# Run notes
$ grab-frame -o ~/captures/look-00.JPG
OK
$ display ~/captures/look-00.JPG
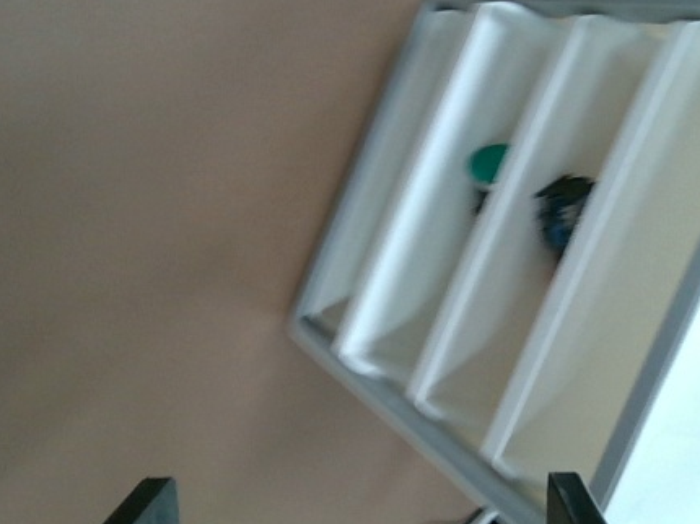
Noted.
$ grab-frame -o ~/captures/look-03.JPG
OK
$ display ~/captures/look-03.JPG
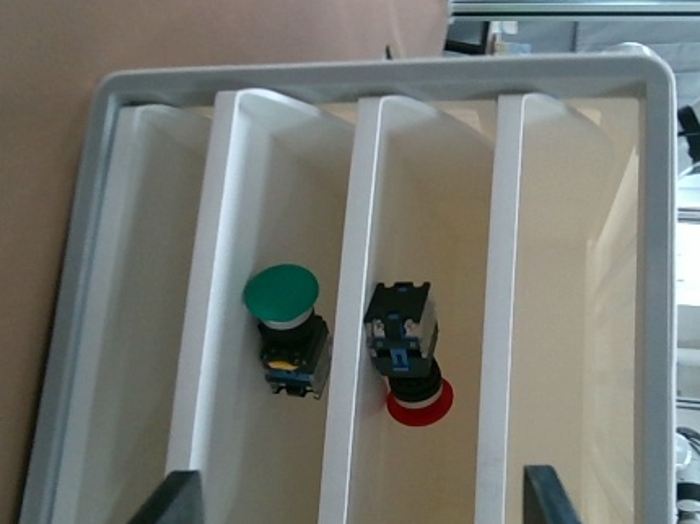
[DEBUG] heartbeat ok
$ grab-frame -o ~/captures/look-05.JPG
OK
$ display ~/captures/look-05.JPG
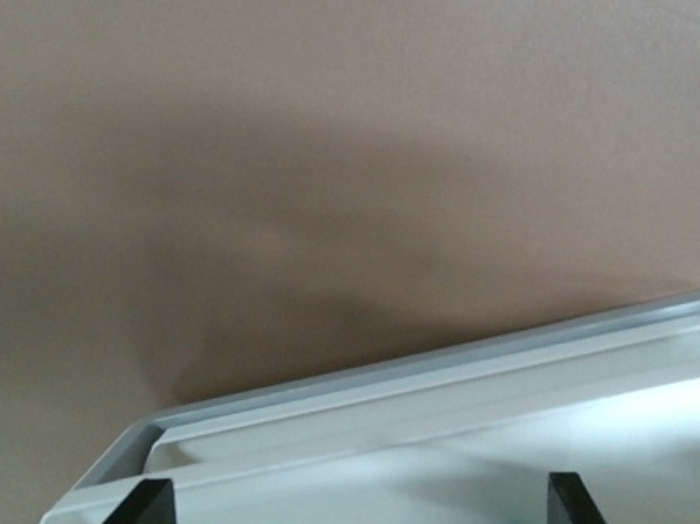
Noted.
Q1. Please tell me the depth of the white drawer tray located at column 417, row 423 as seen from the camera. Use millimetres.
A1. 203

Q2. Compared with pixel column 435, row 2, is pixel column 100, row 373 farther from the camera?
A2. Yes.

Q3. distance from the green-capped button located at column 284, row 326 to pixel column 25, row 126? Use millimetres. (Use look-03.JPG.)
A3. 152

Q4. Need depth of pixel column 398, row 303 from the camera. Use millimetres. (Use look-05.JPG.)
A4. 283

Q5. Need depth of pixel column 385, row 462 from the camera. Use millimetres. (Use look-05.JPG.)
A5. 205

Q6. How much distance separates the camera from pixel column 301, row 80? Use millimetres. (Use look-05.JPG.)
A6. 260

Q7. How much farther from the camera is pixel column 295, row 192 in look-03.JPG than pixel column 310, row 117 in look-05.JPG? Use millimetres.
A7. 106

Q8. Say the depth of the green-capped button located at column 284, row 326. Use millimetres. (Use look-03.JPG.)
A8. 326

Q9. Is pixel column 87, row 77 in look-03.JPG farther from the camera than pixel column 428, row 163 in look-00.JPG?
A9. No.

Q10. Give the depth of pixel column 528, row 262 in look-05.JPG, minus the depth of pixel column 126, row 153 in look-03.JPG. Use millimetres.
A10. -68

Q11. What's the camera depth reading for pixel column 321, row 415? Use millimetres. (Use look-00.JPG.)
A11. 566

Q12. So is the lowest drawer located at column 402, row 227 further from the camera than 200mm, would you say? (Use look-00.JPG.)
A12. Yes.

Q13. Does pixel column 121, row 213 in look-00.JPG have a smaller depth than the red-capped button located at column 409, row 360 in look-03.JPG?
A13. No.

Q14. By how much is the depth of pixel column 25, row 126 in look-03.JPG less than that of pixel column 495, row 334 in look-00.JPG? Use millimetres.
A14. 98

